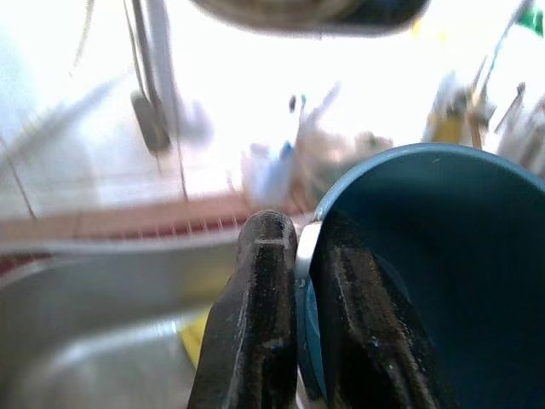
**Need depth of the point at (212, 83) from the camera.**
418 millimeters

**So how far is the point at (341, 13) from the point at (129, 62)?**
245 millimeters

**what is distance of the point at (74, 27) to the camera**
343 millimeters

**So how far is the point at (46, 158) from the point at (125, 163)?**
86 millimeters

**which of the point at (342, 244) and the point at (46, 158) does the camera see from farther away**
the point at (46, 158)

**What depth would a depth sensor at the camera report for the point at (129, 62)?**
375 millimeters

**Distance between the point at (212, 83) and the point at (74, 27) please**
150 millimeters

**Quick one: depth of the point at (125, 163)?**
434 millimeters

